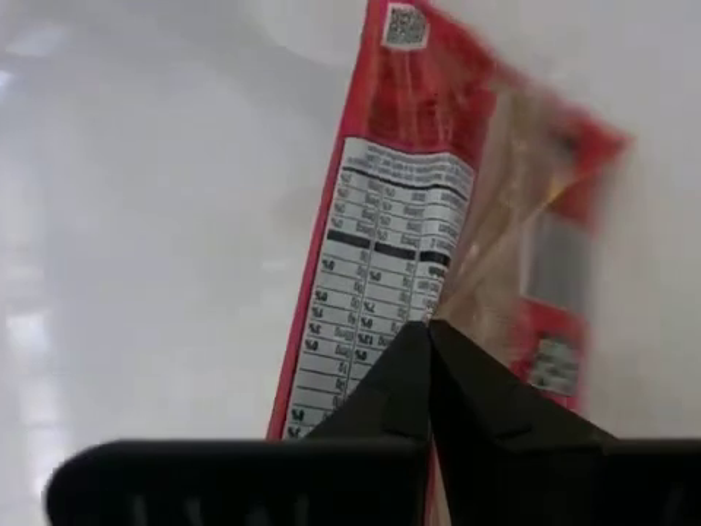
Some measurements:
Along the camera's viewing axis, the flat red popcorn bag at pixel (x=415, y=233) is 12 centimeters out.
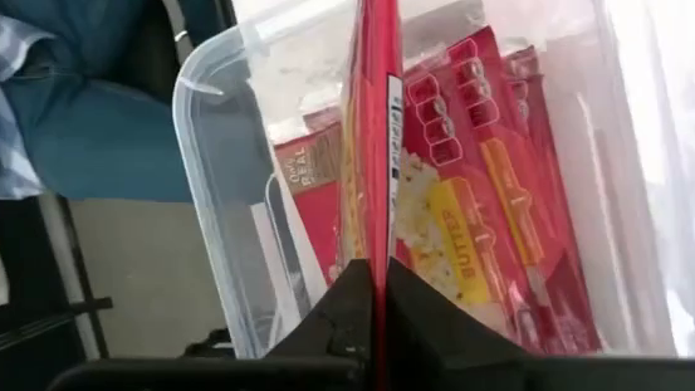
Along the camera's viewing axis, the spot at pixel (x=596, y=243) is 27 centimeters out.
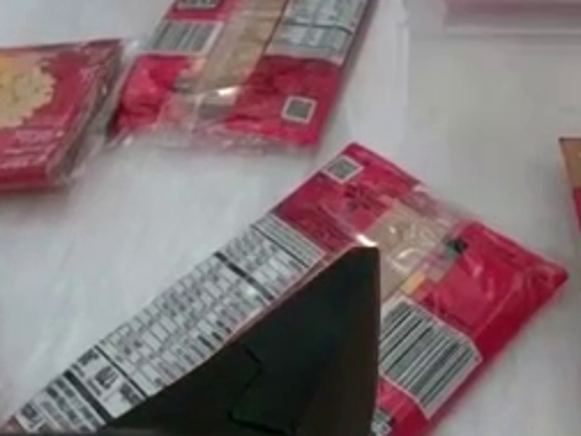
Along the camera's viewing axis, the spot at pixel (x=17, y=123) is 35 centimeters out.
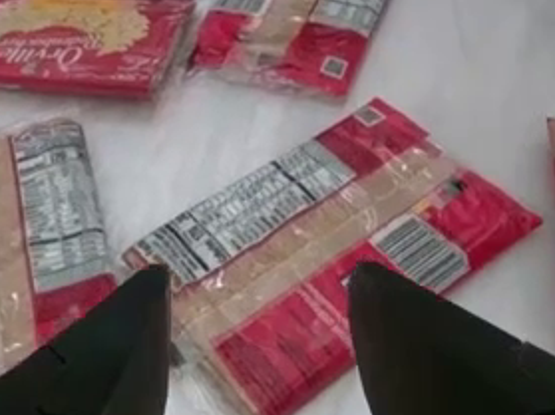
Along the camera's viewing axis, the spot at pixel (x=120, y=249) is 30 centimeters out.
